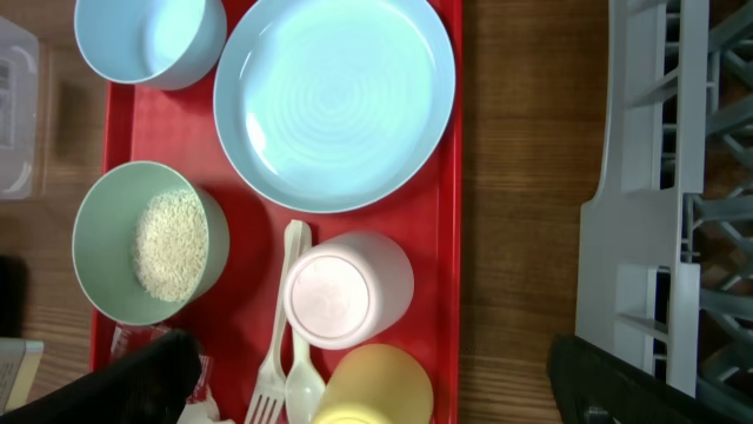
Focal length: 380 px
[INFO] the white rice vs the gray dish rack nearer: gray dish rack
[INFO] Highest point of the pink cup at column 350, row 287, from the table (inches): 3.5
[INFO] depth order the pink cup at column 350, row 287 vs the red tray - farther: red tray
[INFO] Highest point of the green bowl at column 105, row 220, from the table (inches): 1.9
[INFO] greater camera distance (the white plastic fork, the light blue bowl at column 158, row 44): light blue bowl
